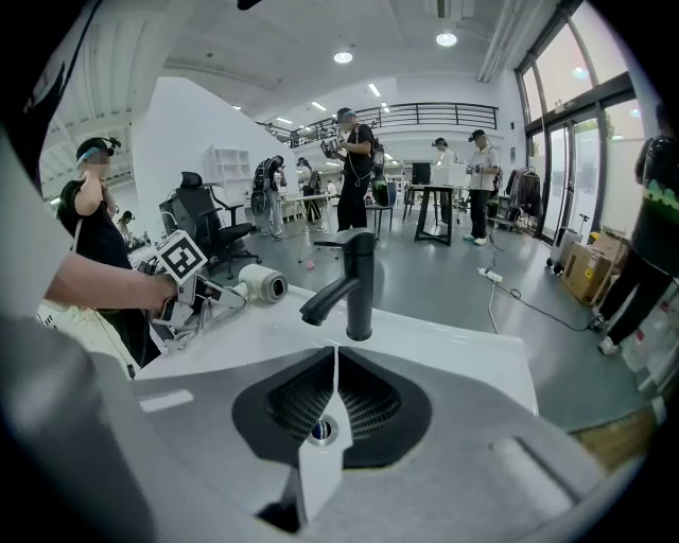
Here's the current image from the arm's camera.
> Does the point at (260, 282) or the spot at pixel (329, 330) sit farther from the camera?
Depth comparison of the point at (260, 282) and the spot at pixel (329, 330): the farther is the point at (260, 282).
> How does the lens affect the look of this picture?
The wide fisheye lens bends straight lines and leaves the corners of the picture dark.
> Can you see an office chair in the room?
Yes, there is a black office chair on the left side of the room.
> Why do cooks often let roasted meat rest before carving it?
Resting helps the meat keep more of its juices when it is cut.
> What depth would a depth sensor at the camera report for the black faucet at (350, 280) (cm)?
The black faucet at (350, 280) has a depth from the camera of 19 centimeters.
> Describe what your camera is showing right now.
Your gripper is in front of a white surface with a black tap on it, in a bright, open workspace where several people are standing and another handheld device is on the left.
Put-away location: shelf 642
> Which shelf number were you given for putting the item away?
Shelf 642.
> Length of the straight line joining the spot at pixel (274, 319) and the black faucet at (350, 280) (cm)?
The real-world distance between the spot at pixel (274, 319) and the black faucet at (350, 280) is approximately 20 centimeters.
